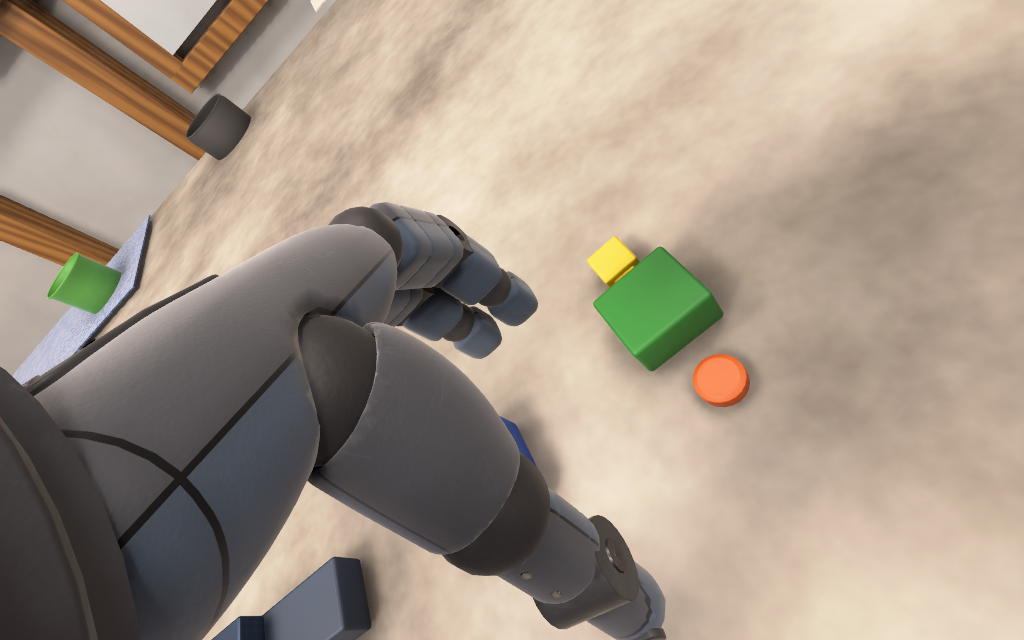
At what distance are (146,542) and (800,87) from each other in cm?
39.8

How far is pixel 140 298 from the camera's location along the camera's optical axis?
99.9 cm

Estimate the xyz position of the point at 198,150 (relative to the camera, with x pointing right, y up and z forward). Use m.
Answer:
(-1.119, 0.605, 1.764)

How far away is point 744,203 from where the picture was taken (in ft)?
1.024

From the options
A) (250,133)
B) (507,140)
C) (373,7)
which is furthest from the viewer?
(250,133)

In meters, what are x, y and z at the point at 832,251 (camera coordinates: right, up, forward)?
(0.175, 0.037, 0.269)

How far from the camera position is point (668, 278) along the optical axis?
0.286 metres

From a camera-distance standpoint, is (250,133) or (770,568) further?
(250,133)

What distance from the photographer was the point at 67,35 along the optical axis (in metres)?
1.471

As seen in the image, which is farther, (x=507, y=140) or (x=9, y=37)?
(x=9, y=37)

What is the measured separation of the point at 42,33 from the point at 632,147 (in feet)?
6.256

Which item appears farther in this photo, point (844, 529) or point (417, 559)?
point (417, 559)

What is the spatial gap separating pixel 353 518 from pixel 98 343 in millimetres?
373

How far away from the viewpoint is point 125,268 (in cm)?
113.3

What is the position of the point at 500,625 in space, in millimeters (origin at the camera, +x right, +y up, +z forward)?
(-7, -177, 287)

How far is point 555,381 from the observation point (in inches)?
13.26

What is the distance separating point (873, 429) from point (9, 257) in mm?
2629

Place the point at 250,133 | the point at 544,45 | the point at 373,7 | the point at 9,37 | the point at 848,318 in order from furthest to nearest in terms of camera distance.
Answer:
1. the point at 9,37
2. the point at 250,133
3. the point at 373,7
4. the point at 544,45
5. the point at 848,318

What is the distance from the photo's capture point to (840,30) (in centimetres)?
32.6

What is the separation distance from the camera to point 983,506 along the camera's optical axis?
19.5 centimetres

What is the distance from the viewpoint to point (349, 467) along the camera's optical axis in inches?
2.75

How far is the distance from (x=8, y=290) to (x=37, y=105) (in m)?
0.784

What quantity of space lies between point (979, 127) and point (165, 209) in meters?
1.450
